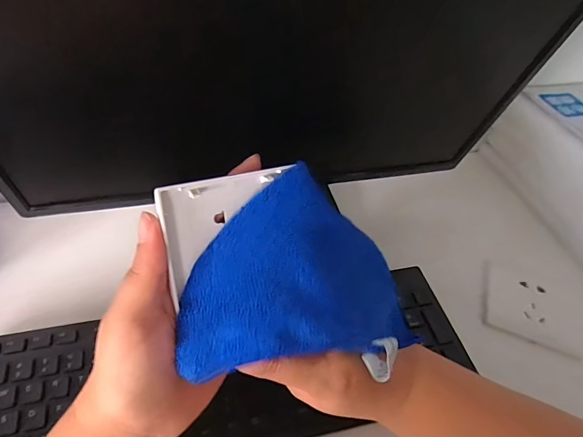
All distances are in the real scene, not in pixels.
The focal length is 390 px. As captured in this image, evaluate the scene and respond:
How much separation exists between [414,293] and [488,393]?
124 millimetres

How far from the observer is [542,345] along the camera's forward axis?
38.8cm

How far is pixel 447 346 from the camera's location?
0.361 metres

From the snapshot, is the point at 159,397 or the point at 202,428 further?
the point at 202,428

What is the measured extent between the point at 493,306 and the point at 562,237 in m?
0.137

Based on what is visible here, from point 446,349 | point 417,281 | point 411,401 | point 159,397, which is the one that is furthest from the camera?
point 417,281

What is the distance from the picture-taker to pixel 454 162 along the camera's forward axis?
42.3 cm

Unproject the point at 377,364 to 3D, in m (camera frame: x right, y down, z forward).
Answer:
(0.049, 0.086, 0.233)

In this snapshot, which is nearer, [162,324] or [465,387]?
[162,324]

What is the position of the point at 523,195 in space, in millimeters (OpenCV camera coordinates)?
(284, -28, 511)

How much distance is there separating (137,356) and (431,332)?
276mm

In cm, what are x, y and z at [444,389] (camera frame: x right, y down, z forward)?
(9.9, 11.3, 26.6)

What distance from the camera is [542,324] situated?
399mm

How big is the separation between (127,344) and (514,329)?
368 mm

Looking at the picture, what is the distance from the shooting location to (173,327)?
199mm

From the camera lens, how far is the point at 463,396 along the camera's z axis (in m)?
0.266

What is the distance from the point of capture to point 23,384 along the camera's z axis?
0.282m

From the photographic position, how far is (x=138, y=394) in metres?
0.182

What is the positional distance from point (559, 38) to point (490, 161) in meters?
0.264

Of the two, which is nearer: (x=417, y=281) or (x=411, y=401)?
(x=411, y=401)

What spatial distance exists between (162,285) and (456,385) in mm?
204

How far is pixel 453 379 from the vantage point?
10.68 inches

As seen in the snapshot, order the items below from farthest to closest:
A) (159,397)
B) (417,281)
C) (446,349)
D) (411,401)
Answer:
1. (417,281)
2. (446,349)
3. (411,401)
4. (159,397)
